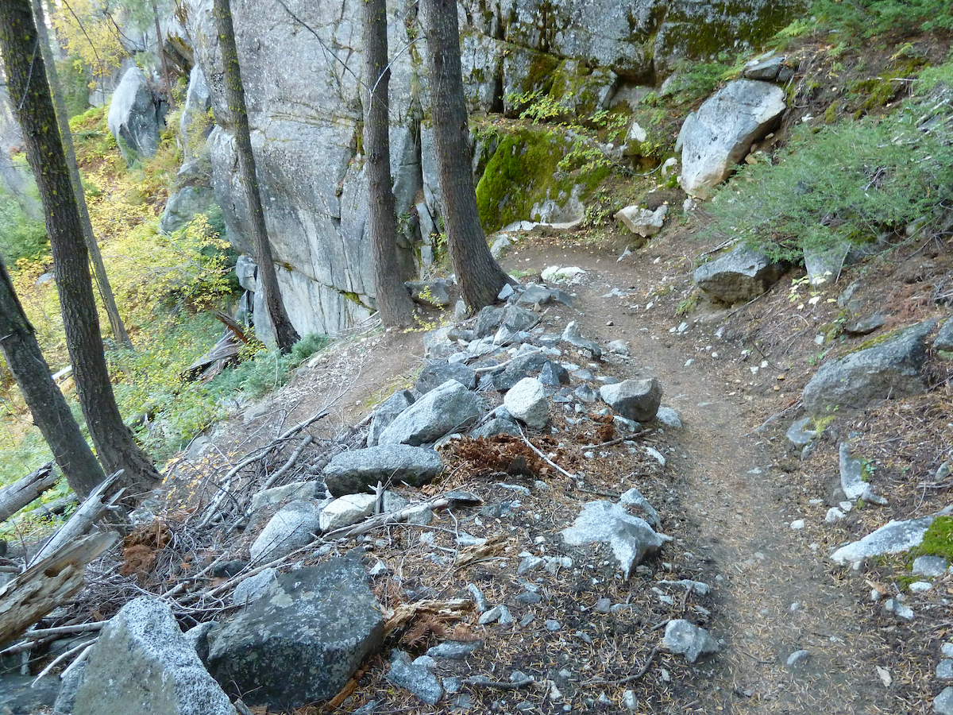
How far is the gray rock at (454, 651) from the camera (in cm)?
261.5
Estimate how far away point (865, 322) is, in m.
4.965
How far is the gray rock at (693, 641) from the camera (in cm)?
282.0
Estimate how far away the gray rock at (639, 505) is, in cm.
379.3
